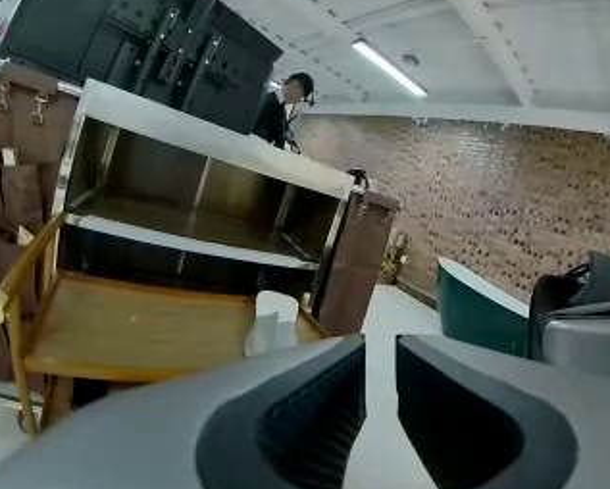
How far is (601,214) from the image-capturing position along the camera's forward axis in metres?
1.978

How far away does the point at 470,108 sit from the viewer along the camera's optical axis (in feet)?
11.103

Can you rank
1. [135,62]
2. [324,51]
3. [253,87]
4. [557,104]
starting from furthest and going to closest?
1. [324,51]
2. [557,104]
3. [253,87]
4. [135,62]

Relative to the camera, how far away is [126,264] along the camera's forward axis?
1103 mm

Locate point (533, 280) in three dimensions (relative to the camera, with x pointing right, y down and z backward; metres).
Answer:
(2.446, 0.480, -2.546)

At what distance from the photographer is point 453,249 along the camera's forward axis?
342.7cm

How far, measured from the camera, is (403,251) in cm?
404.7

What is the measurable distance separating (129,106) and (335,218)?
63.1 cm

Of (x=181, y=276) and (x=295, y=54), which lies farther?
(x=295, y=54)

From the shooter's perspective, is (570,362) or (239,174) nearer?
(570,362)

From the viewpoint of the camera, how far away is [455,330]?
2.620 metres

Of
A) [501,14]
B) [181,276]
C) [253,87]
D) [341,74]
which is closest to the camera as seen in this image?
[181,276]

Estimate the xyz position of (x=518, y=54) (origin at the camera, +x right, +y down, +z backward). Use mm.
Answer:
(2083, -1917, -2003)

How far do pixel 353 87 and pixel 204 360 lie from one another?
5.416m

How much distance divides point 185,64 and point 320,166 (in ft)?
2.567

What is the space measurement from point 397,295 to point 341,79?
385.6 centimetres

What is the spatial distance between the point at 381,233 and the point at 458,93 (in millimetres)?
3653

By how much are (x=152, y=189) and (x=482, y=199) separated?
11.523ft

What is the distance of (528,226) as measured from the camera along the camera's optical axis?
2.658 metres

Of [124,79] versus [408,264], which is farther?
[408,264]

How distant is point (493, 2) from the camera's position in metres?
1.546

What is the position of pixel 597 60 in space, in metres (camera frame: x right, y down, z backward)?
(2.559, -1.629, -1.413)

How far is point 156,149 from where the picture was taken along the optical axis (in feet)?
3.310
